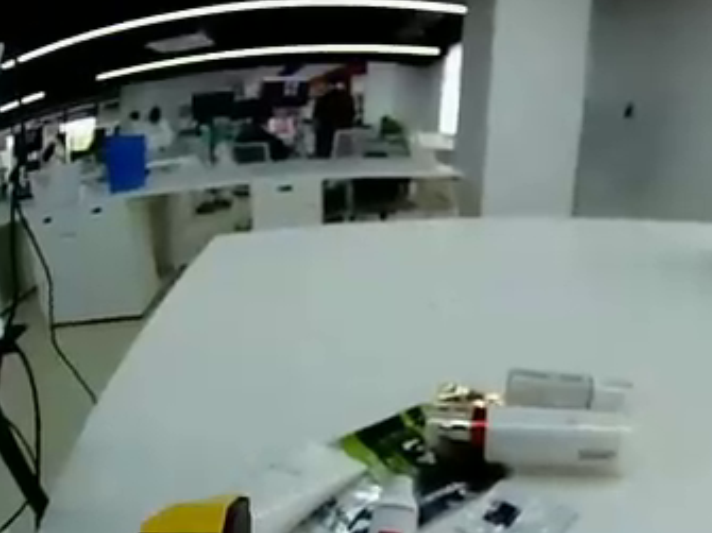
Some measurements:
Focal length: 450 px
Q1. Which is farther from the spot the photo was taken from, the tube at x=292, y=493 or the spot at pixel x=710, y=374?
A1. It would be the spot at pixel x=710, y=374.

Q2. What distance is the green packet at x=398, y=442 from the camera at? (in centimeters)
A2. That's 35.7 cm.

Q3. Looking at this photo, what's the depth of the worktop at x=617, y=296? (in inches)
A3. Looks like 25.1 in.

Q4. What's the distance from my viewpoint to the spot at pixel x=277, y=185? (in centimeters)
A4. Close to 237.3 cm.

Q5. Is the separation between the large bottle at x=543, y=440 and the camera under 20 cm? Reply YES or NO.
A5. NO

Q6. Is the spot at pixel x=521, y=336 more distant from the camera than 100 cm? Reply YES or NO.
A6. NO

